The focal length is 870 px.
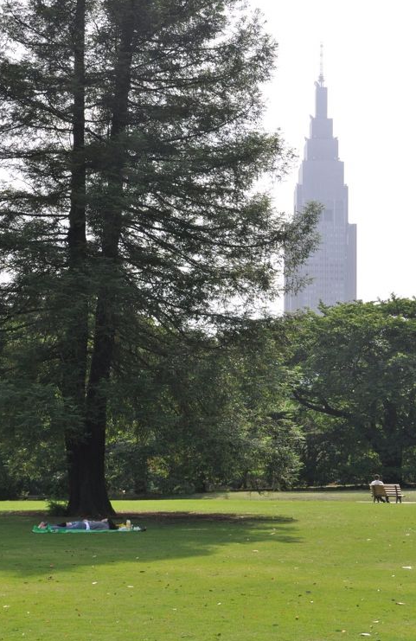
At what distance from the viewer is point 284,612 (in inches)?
377

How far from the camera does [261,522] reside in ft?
75.5

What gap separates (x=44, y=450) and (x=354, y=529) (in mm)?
9545

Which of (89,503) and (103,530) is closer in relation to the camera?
(103,530)

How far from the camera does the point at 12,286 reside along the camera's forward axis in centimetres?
2558

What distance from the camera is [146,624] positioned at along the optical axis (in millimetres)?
8926

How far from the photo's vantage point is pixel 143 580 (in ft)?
39.8

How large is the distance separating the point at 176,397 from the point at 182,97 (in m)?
9.37

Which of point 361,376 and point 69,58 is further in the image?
point 361,376

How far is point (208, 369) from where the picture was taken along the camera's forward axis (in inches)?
982

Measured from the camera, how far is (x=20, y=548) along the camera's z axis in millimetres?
16444

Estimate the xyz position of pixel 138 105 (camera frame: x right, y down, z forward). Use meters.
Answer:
(-2.17, -6.74, 27.05)

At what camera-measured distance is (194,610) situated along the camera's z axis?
9.78 metres

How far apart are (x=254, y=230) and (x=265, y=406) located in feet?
18.8

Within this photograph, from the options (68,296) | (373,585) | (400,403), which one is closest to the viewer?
(373,585)

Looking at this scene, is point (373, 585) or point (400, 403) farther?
point (400, 403)

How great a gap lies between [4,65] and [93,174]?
3995 millimetres

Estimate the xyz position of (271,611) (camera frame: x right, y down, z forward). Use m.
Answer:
(0.70, 3.21, 9.69)

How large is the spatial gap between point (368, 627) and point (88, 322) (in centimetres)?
1711

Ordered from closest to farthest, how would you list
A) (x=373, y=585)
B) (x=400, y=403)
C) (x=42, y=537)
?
(x=373, y=585) < (x=42, y=537) < (x=400, y=403)

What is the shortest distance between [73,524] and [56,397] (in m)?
3.42

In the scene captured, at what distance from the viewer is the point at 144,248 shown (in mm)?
26798

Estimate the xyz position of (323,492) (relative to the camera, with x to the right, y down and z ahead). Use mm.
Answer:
(5922, 8849, 44876)
